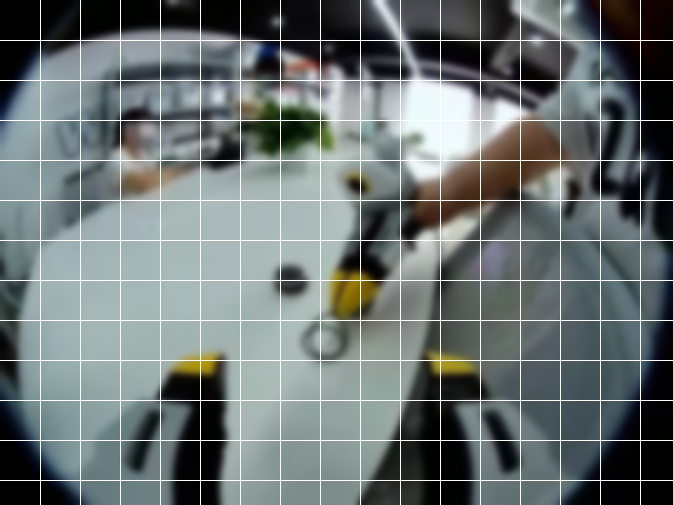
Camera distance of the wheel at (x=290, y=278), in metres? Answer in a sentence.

From the lens, the wheel at (x=290, y=278) is about 0.275 m away.

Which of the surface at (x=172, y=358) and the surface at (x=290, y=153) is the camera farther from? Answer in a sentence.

Of the surface at (x=172, y=358) and the surface at (x=290, y=153), the more remote from the camera is the surface at (x=290, y=153).

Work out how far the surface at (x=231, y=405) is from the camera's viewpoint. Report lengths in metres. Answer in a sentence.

The distance from the camera to the surface at (x=231, y=405) is 0.151 m.

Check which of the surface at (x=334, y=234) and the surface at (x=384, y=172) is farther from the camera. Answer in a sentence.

Between the surface at (x=334, y=234) and the surface at (x=384, y=172), the object deeper in the scene is the surface at (x=334, y=234).

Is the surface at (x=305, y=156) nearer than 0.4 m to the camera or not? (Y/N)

N

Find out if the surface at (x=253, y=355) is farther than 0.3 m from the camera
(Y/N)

N

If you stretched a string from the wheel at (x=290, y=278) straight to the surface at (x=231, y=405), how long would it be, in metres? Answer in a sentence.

From the wheel at (x=290, y=278) to the surface at (x=231, y=405) it is 0.167 m.

